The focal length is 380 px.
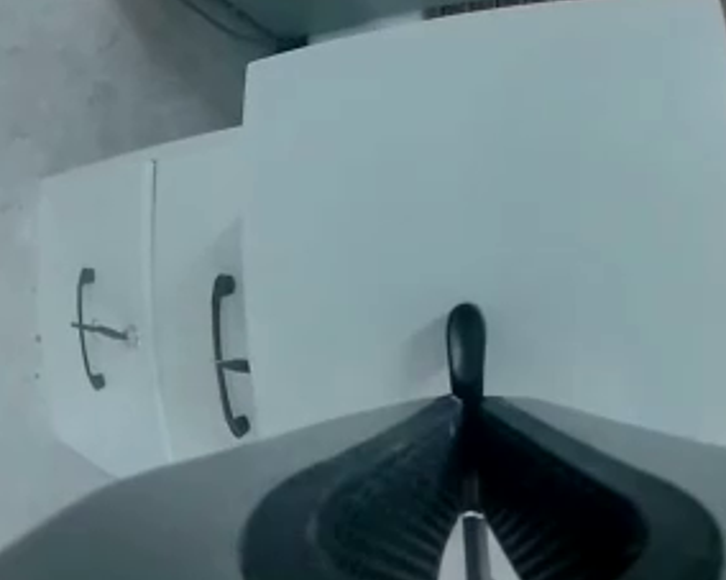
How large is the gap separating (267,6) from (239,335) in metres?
0.69

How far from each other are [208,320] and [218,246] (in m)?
0.06

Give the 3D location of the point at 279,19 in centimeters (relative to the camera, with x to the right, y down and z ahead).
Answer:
(-20.2, -54.9, 68.9)

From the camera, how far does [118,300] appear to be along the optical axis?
348 mm

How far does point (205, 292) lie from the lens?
0.30m

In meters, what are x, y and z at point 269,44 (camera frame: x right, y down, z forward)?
(-0.234, -0.529, 0.756)

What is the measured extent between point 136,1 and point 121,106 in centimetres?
17.4

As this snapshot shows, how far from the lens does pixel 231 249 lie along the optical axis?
28.0 cm

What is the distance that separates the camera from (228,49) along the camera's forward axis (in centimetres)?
67.0

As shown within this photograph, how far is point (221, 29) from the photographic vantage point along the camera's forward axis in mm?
641

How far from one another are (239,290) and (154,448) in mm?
196

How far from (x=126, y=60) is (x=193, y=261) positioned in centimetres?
44.3

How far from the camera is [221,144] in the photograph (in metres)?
0.28

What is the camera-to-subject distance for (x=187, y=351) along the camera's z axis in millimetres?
312

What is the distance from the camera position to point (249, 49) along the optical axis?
713 mm

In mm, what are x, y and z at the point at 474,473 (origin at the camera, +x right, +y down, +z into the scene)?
(30, 56, 110)

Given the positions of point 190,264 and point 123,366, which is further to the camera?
point 123,366

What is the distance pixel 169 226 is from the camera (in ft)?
1.01

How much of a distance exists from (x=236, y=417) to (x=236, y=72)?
0.69 meters

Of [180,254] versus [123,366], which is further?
[123,366]
